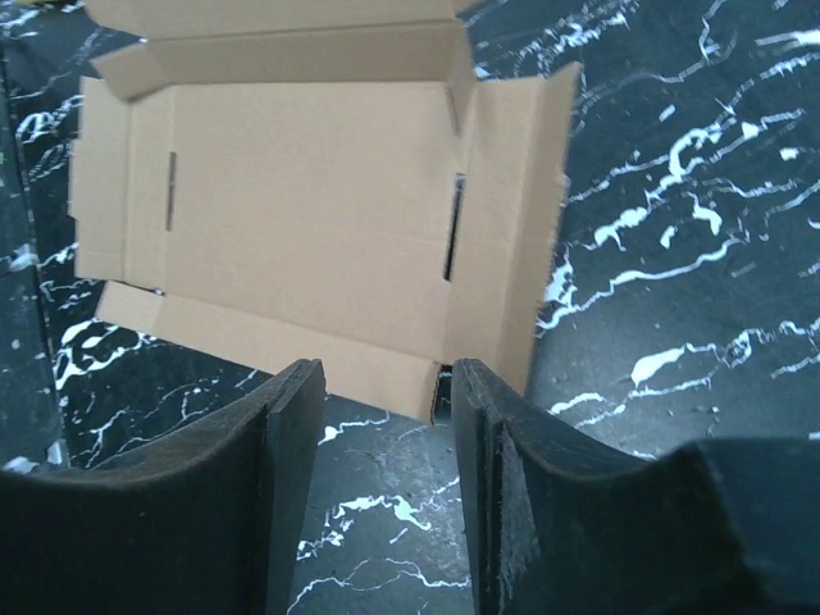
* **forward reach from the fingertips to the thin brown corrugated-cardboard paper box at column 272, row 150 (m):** 0.165
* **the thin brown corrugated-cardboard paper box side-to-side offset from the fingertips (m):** left: 0.066
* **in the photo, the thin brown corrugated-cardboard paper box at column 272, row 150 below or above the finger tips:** above
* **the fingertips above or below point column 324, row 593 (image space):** above
